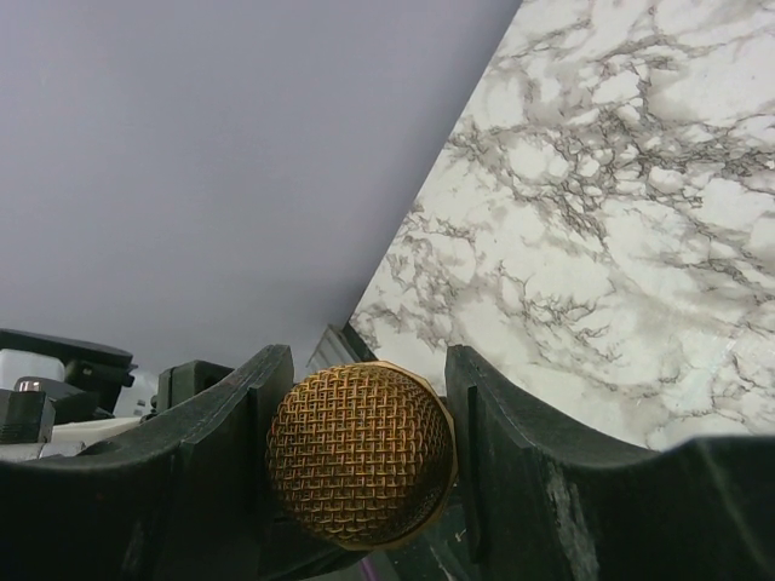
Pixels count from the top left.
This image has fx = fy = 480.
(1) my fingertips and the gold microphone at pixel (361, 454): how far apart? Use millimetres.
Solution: 43 millimetres, roughly.
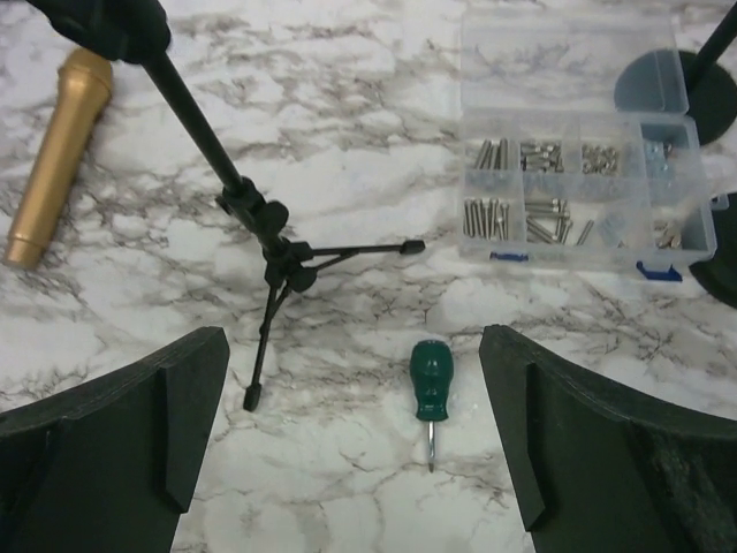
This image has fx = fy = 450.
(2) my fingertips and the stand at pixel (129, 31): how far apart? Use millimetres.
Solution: 116 millimetres, roughly.
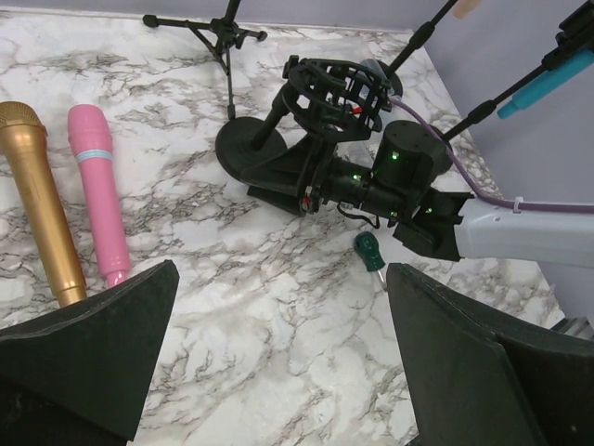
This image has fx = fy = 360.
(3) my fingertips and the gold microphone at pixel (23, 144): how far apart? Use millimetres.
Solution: 379 millimetres, roughly.
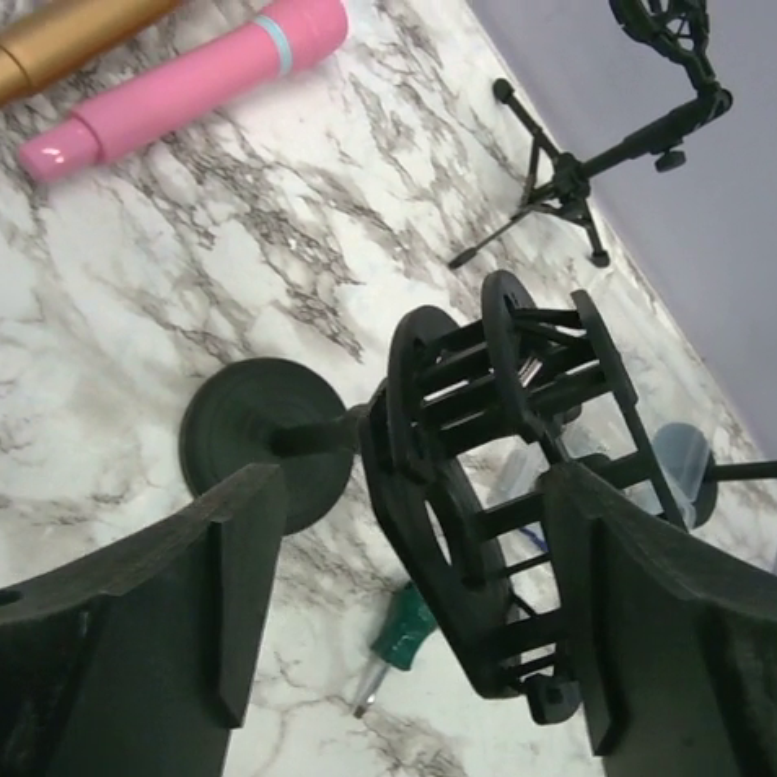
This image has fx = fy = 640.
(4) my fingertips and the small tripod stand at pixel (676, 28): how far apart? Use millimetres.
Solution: 423 millimetres, roughly.
